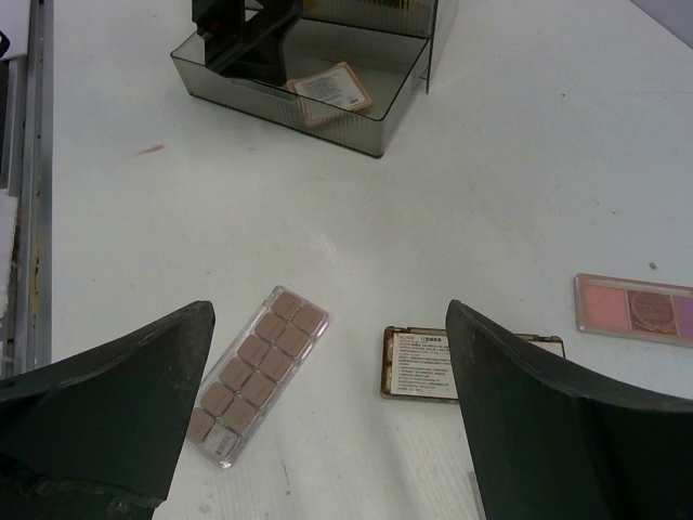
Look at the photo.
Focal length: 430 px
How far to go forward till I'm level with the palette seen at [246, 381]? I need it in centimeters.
That'd be 4.7 centimeters.
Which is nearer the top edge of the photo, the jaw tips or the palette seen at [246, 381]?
The jaw tips are nearer the top of the photo than the palette seen at [246, 381].
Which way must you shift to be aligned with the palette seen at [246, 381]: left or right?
Left, as far as I can tell.
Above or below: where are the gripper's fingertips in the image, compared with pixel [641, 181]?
In the image, the gripper's fingertips are below pixel [641, 181].
